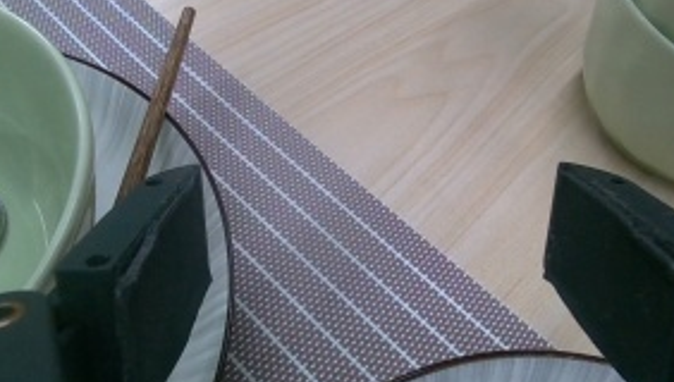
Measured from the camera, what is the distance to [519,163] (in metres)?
0.217

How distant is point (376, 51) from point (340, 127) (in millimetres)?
53

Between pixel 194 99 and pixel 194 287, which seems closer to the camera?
pixel 194 287

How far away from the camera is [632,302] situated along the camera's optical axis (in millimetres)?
78

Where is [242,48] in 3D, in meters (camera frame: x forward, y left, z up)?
(0.230, 0.043, 0.064)

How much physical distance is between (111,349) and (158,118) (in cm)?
10.1

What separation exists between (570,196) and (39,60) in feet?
0.386

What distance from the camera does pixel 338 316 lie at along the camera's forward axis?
0.169 meters

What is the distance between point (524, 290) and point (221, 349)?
111mm

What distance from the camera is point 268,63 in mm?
228

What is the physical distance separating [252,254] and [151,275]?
10.4 cm

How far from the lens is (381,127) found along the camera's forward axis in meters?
0.217

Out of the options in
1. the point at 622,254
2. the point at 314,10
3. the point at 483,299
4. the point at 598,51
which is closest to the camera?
the point at 622,254

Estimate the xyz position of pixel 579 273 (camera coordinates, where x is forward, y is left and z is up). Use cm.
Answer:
(9.2, -4.2, -1.4)

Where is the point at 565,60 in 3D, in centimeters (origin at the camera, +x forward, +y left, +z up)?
(26.0, -11.5, 6.6)

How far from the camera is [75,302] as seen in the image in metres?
0.064

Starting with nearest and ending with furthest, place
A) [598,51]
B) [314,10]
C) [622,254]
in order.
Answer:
[622,254] → [598,51] → [314,10]

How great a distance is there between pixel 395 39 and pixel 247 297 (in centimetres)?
14.7

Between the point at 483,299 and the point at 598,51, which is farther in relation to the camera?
the point at 598,51

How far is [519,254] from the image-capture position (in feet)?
0.631

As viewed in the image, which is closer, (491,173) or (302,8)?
(491,173)

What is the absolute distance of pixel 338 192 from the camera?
0.639 feet

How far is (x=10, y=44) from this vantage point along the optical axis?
121 millimetres
